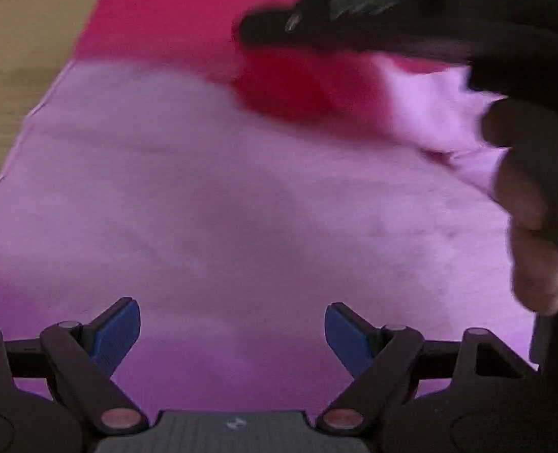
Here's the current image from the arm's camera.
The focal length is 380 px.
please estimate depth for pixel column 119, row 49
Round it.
Estimated at 25 cm.

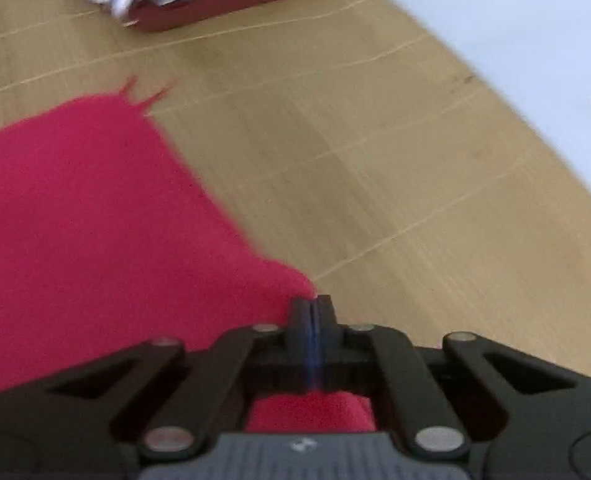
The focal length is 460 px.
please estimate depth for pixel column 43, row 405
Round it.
Estimated at 6 cm.

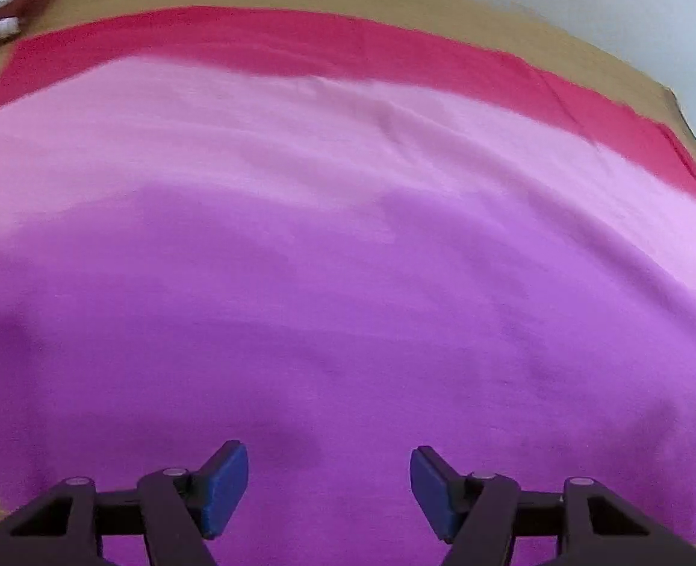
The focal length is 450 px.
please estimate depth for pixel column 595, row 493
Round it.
Estimated at 8 cm.

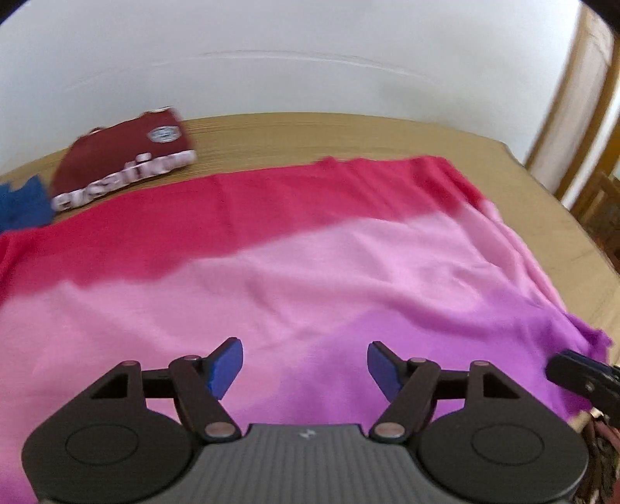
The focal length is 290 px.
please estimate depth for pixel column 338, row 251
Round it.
Estimated at 30 cm.

